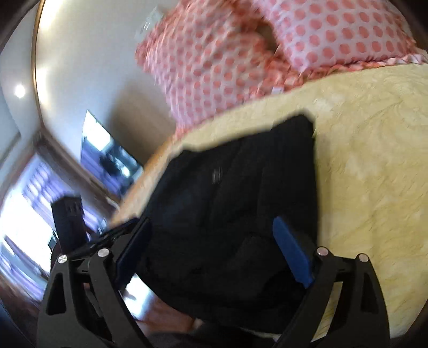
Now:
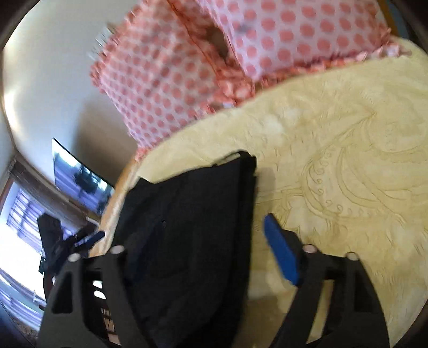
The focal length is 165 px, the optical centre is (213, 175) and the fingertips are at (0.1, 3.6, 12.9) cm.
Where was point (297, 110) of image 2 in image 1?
[342, 94]
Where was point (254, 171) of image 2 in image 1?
[312, 134]
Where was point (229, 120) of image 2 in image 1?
[279, 101]
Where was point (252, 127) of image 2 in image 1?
[303, 105]
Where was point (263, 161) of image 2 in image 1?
[317, 128]
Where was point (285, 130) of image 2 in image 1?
[333, 108]
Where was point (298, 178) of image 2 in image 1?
[349, 141]
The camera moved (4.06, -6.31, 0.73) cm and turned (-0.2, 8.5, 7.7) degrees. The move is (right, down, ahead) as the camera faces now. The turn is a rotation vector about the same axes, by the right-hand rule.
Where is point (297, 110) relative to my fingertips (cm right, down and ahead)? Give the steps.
Match in image 1: (342, 94)
Lens distortion: too large to triangulate
Depth: about 20.7 cm
Right of the camera: about 12.2 cm
Down from the camera: about -9.6 cm
Offset = (right, down, depth) - fingertips = (12.2, -9.6, 20.7) - (0.1, 3.6, 12.9) = (12.1, -13.2, 7.8) cm
Between the fingers? no
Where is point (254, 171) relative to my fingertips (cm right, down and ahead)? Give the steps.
Match in image 1: (312, 134)
Lens distortion: too large to triangulate
Depth: about 18.3 cm
Right of the camera = (x - centre x) * depth / focal length = (254 - 213) * 18.3 / 165 = 4.5 cm
Down from the camera = (y - centre y) * depth / focal length = (171 - 175) * 18.3 / 165 = -0.4 cm
Offset = (right, down, depth) - fingertips = (4.5, -0.4, 18.3) - (0.1, 3.6, 12.9) = (4.4, -4.0, 5.4) cm
Between the fingers? no
